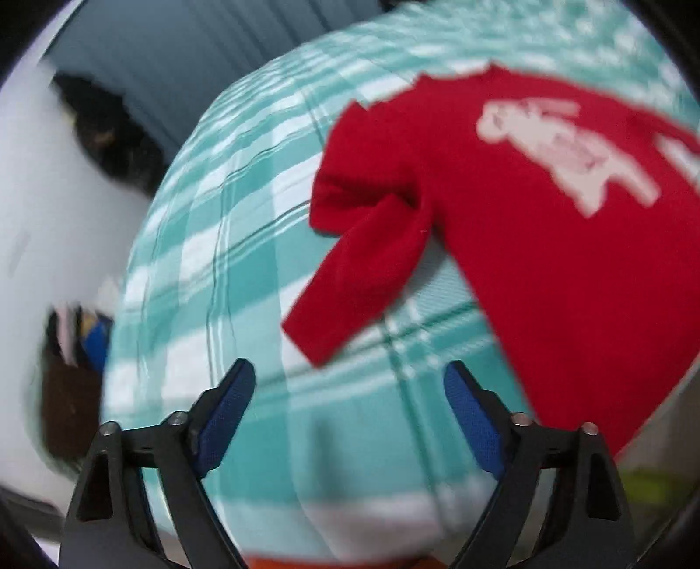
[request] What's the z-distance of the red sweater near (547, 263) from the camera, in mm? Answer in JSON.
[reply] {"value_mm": 134}
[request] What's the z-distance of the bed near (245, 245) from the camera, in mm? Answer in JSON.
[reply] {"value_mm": 274}
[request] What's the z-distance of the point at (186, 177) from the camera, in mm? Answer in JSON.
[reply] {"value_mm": 483}
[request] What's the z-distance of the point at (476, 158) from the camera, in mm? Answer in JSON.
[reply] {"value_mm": 195}
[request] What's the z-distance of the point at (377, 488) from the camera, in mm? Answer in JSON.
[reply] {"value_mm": 119}
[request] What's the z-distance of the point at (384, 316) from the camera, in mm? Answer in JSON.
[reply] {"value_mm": 166}
